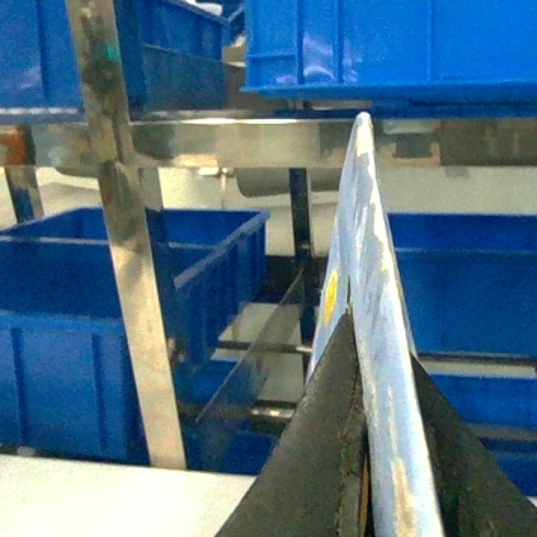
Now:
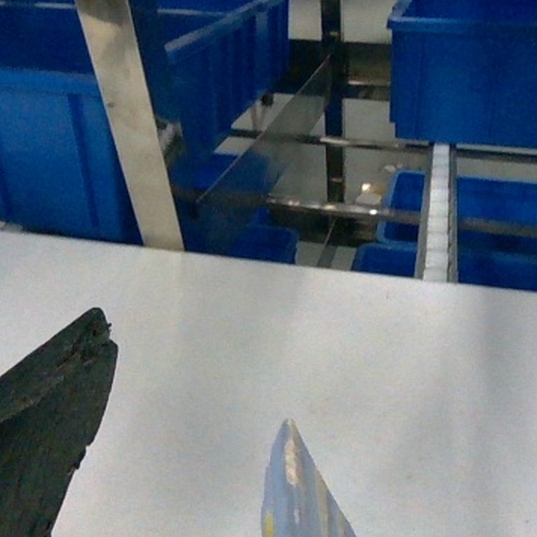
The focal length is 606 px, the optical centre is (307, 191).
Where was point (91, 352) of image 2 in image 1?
on the gripper
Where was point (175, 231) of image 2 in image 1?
[179, 452]
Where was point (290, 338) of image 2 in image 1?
out of view
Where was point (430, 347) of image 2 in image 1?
out of view
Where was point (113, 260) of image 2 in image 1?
[124, 481]
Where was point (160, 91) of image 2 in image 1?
[172, 339]
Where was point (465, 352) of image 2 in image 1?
out of view
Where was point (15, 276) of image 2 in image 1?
[38, 501]
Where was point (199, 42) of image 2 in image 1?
[194, 278]
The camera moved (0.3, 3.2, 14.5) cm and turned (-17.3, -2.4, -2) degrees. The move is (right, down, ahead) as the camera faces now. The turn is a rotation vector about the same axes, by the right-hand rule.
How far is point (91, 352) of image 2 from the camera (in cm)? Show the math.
Match in image 1: it moves with the camera, so can't triangulate
Depth ≈ 8.9 cm
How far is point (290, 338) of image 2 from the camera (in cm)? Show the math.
Match in image 1: out of view, so can't triangulate
Depth ≈ 43.0 cm
